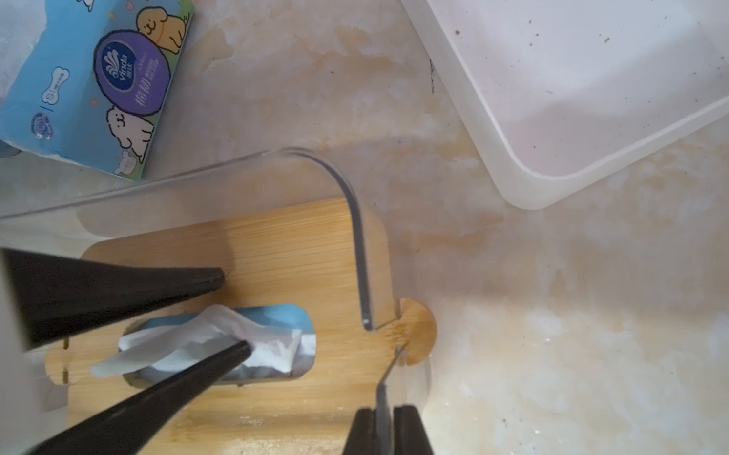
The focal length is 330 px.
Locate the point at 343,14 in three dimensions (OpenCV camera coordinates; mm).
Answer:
(-13, -135, 232)

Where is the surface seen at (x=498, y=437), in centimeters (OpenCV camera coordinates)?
(7.2, 10.4, 16.4)

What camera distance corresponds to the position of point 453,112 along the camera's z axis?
19.8 centimetres

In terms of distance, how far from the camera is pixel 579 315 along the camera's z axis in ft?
0.53

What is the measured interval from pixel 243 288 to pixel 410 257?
94mm

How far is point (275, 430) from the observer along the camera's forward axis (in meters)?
0.14

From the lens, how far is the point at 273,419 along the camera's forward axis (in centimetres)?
13.6

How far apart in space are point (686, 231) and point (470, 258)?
0.10 meters

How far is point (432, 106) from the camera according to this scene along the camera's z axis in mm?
203

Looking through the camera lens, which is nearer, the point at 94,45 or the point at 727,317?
the point at 727,317

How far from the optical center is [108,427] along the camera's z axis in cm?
9.5

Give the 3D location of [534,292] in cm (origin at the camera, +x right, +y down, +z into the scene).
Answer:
(9.2, 3.3, 16.9)

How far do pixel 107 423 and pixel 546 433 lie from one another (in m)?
0.18

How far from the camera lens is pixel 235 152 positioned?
24.4 cm

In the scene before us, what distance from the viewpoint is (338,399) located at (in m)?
0.13

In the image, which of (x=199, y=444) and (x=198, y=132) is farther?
(x=198, y=132)

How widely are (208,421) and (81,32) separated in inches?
9.21

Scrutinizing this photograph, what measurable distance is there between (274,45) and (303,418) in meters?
0.23

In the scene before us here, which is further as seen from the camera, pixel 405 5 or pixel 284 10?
pixel 284 10

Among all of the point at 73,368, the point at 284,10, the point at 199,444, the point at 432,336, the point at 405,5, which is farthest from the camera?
the point at 284,10

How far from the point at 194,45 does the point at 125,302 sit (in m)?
0.22

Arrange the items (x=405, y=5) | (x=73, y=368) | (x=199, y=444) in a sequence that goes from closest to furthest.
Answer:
(x=199, y=444)
(x=73, y=368)
(x=405, y=5)

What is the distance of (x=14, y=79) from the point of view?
23.0 centimetres
